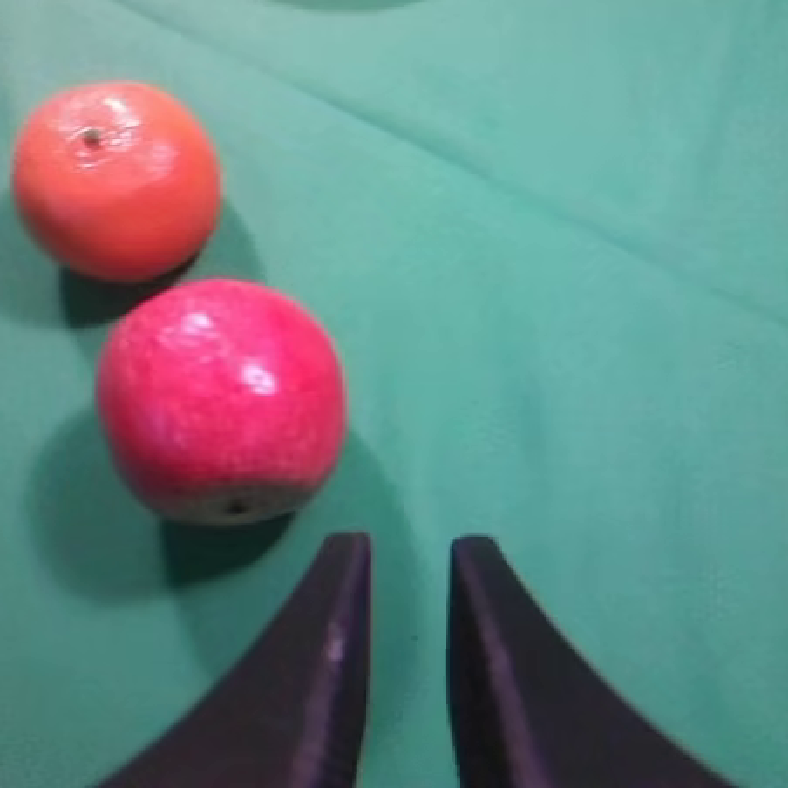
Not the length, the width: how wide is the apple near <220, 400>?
3.0 in
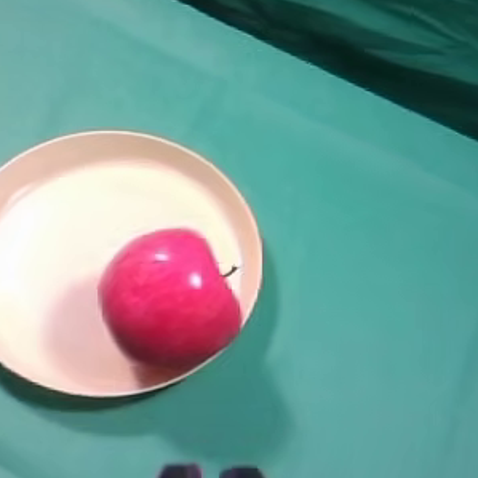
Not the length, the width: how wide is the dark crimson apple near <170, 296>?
2.7 in
